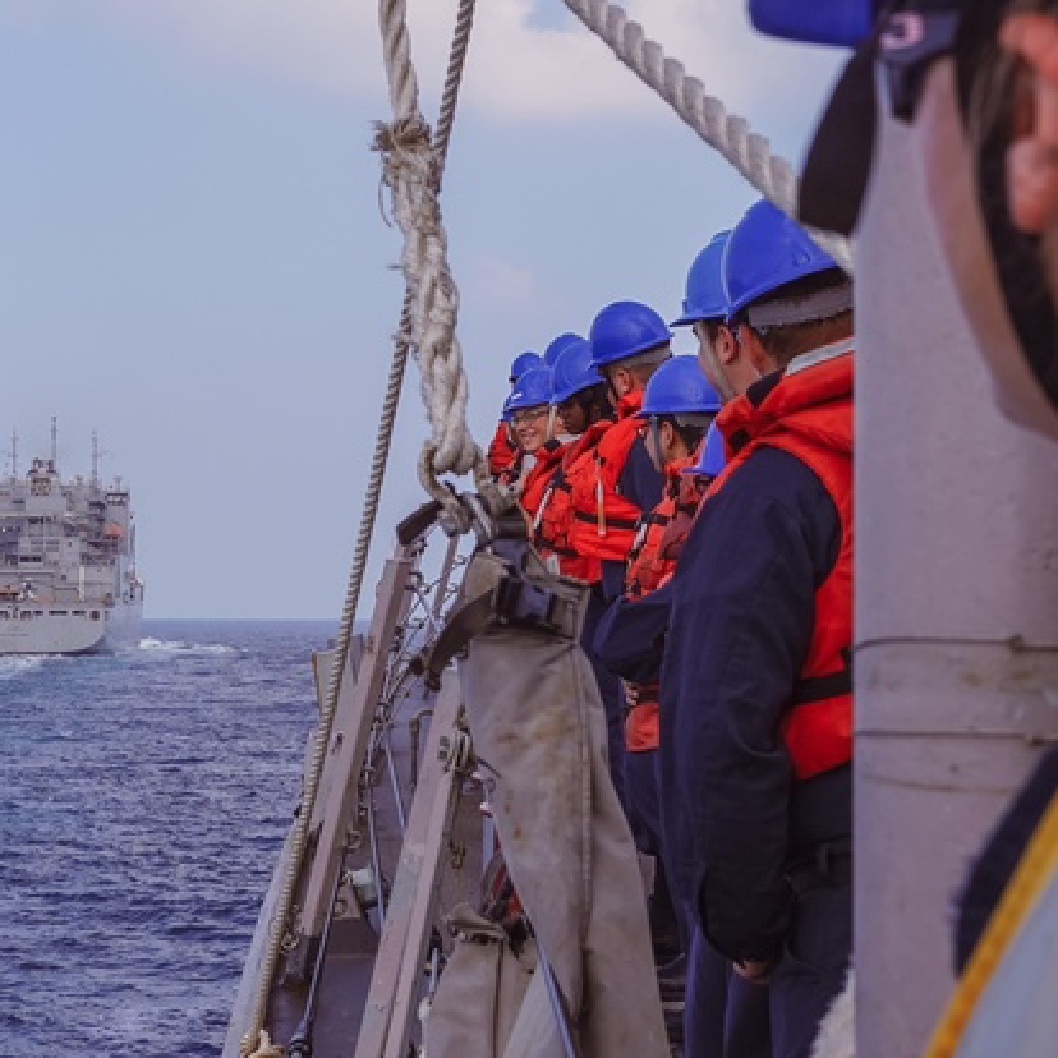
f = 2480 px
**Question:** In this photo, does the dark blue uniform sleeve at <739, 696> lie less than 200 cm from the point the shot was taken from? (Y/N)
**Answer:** N

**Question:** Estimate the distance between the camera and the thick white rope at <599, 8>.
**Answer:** 257 cm

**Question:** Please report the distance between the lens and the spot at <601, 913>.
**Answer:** 293 cm

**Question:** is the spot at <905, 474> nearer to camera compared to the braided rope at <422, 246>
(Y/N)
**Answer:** Y

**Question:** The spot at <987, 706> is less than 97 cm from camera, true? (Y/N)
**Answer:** N

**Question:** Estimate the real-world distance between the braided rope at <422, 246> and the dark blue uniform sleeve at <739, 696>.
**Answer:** 75 cm

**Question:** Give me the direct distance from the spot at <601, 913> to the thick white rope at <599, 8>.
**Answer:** 107 cm

